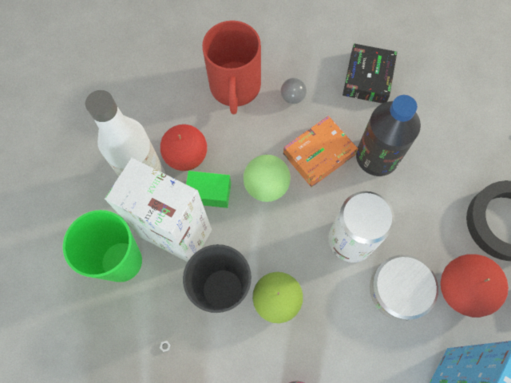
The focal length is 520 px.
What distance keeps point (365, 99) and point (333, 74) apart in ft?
0.217

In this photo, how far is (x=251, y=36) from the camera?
74.5cm

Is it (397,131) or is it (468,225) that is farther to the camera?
(468,225)

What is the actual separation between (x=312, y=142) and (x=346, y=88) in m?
0.107

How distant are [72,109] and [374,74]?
0.471 metres

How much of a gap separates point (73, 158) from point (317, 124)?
0.371m

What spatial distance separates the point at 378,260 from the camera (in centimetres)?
72.3

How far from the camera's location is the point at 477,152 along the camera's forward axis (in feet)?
2.540

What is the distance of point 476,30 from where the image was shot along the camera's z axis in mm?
845

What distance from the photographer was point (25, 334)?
69.6 cm

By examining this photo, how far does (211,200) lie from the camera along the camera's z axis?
72.5 cm

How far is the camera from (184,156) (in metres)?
0.719

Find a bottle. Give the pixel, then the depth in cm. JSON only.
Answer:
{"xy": [388, 136], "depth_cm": 65.5}

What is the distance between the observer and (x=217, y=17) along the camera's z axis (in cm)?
85.9

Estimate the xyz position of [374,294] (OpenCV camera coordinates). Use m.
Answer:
(0.157, 0.137, 0.683)

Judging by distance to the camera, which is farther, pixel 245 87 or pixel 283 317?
pixel 245 87

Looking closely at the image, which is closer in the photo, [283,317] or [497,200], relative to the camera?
[283,317]

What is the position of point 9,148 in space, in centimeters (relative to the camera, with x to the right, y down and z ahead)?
(-37.4, -6.5, 78.6)

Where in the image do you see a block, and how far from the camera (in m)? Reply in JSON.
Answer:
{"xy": [211, 187], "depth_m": 0.725}
